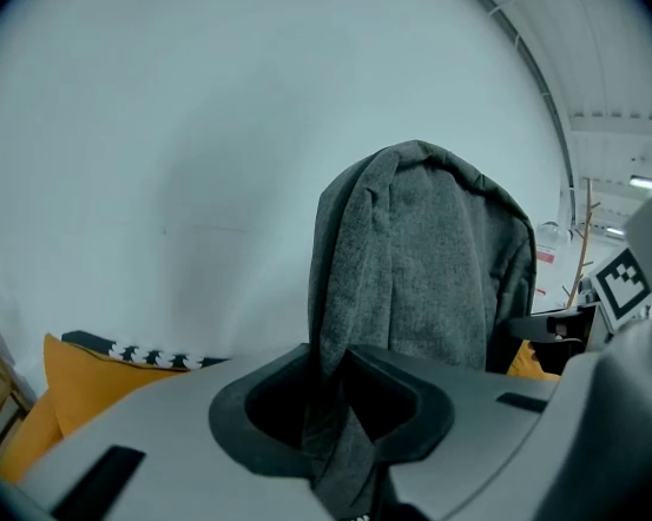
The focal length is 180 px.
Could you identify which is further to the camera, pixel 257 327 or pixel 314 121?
pixel 257 327

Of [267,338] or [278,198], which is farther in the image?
[267,338]

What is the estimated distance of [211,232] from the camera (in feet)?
0.973

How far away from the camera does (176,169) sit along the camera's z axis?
24.2 cm

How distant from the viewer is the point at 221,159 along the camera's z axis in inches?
10.45

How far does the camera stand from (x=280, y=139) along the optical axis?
287 mm

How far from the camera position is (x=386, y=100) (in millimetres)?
317

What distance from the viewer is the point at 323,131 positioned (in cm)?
30.5

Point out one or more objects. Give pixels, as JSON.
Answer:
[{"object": "grey fabric", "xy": [417, 259]}]

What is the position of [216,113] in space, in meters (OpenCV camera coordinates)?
(-0.200, -0.266, 0.235)

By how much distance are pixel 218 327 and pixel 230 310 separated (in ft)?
0.168

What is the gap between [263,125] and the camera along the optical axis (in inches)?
10.61

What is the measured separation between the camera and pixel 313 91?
0.272 metres

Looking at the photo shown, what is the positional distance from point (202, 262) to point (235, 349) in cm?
21.6

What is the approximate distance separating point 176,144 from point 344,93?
1.145 feet

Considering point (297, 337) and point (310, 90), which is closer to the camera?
point (310, 90)

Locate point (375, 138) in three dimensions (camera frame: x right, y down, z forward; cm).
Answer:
(11.0, -26.9, 33.9)

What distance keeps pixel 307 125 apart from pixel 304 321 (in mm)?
423
